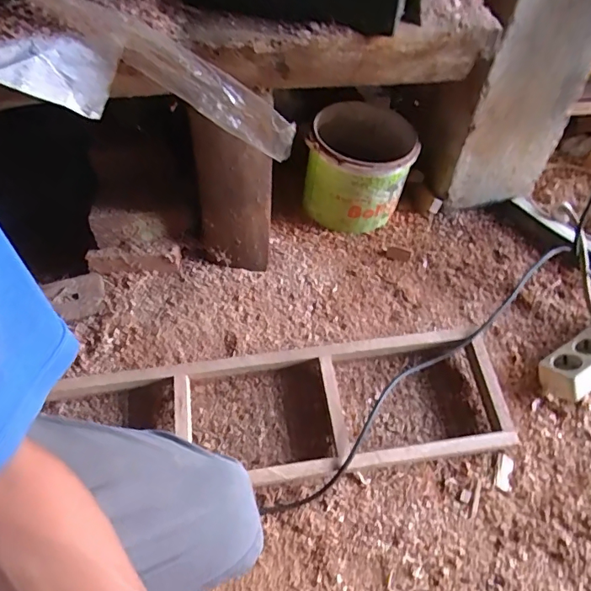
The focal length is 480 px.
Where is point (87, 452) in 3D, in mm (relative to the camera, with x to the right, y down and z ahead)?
(-181, 137, 423)

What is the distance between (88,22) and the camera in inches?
17.73

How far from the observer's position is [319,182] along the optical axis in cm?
80.9

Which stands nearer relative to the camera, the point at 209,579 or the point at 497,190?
the point at 209,579

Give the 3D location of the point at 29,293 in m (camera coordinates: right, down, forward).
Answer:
(-0.180, -0.001, 0.328)

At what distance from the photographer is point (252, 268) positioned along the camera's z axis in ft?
2.440

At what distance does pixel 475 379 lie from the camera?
0.682 metres

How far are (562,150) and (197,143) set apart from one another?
87.7 centimetres

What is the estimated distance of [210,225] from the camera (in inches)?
27.14

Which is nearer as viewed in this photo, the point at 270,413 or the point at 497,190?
the point at 270,413

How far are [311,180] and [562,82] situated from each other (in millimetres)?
428

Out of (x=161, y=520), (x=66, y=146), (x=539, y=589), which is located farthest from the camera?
(x=66, y=146)

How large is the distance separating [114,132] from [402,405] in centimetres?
53.5

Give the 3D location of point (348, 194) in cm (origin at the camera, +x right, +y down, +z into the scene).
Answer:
(8.7, -16.7, 79.7)

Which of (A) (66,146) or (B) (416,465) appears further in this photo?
(A) (66,146)

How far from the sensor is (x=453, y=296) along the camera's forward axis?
0.776 m

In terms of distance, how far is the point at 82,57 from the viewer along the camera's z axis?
1.477 feet

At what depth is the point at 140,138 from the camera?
63.3 centimetres

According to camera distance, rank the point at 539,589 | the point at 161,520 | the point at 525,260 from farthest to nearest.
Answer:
the point at 525,260 → the point at 539,589 → the point at 161,520

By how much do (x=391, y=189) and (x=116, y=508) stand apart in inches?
24.11

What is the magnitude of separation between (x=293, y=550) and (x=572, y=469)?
1.239 feet

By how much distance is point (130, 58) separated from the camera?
45.7 centimetres

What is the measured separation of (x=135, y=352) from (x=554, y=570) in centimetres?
59.4
